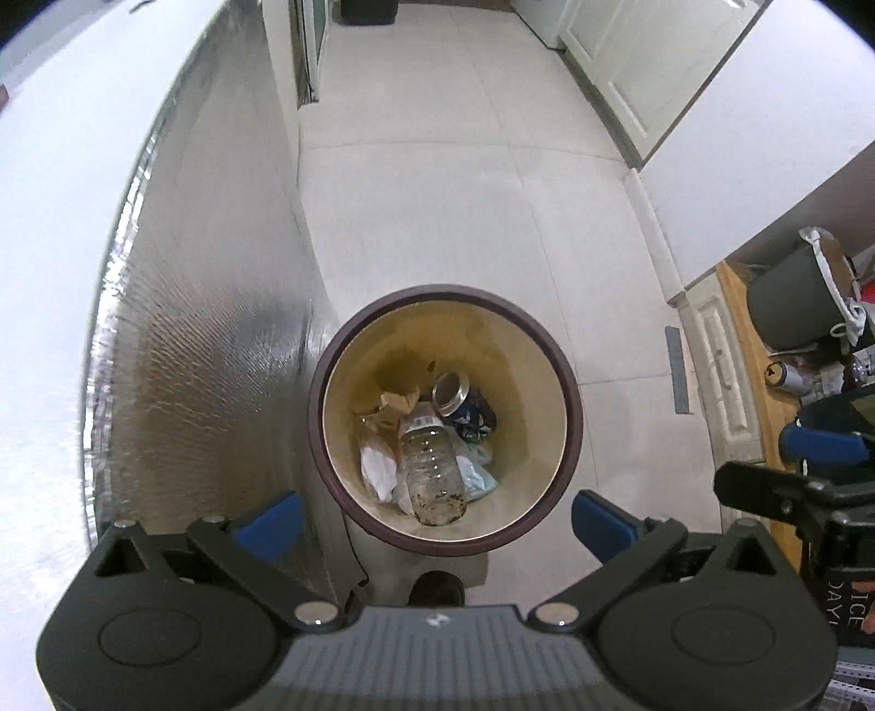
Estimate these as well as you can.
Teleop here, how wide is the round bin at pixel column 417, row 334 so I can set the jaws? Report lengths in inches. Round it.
roughly 10 inches
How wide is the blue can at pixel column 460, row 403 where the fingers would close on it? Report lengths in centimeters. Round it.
The blue can at pixel column 460, row 403: about 6 centimeters.
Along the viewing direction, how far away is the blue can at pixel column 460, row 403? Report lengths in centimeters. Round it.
Looks like 49 centimeters.
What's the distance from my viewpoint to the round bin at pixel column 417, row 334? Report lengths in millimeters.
Its depth is about 436 millimeters.
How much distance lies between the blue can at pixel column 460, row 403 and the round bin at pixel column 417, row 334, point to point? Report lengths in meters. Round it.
~0.11 meters
